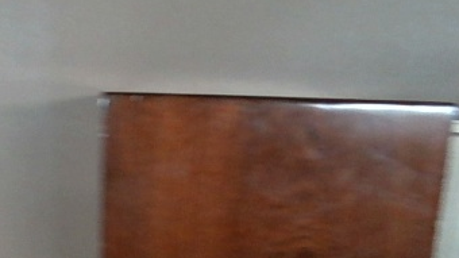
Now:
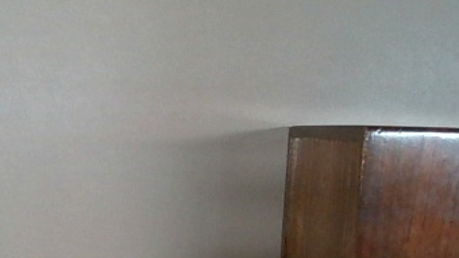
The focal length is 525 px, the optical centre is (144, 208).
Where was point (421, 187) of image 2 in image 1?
[162, 153]
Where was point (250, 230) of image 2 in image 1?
[83, 195]
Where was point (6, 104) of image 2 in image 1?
out of view
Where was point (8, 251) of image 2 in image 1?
out of view
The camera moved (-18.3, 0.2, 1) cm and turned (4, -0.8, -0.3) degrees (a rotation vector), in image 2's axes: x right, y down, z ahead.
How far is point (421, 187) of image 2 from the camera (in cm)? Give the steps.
Match in image 1: (162, 153)
Lens distortion: small
Corrected for the turn = (162, 153) rotated by (-4, 0.8, 0.3) degrees = (169, 190)
Shift in x = 169 − 421 = -252 px
Pixels from centre = 169 − 144 = 25 px
Depth = (focal length × move right − pixels from centre × move ahead) / shift = (525 × (-18.3) − 25 × 1) / (-252) = (-9607.5 − 25) / (-252) = -9632.5 / (-252) = 38.2 cm
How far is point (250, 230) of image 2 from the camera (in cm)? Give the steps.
Match in image 1: (83, 195)
Lens distortion: small
Corrected for the turn = (83, 195) rotated by (-4, 0.8, 0.3) degrees = (90, 231)
Shift in x = 90 − 250 = -160 px
Pixels from centre = 90 − 144 = -54 px
Depth = (focal length × move right − pixels from centre × move ahead) / shift = (525 × (-18.3) − (-54) × 1) / (-160) = (-9607.5 − (-54)) / (-160) = -9553.5 / (-160) = 59.7 cm
